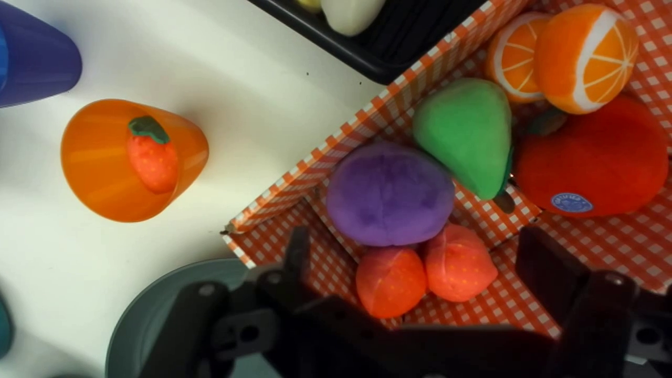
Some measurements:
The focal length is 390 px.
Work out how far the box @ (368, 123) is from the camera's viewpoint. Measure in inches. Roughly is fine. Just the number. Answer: 9
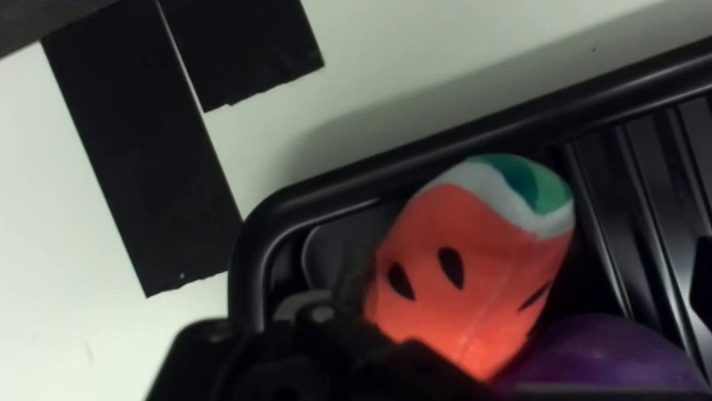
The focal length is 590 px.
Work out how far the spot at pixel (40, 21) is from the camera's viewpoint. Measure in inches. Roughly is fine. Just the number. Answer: 45
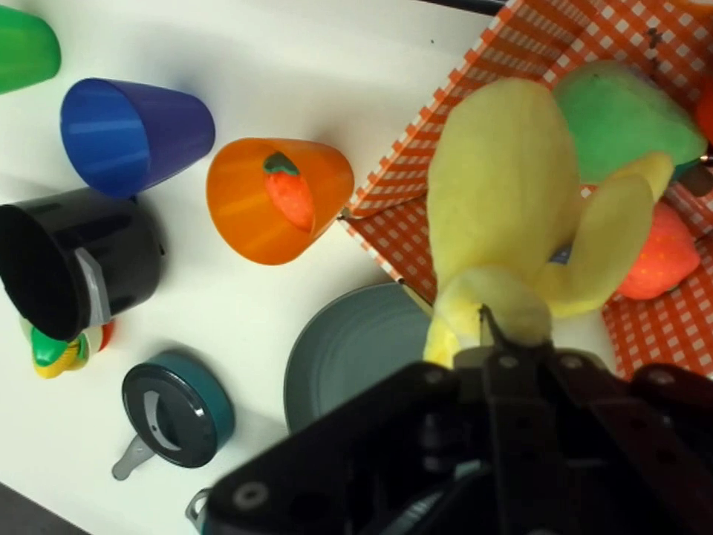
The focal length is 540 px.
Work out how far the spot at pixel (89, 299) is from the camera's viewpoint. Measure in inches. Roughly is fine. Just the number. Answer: 17
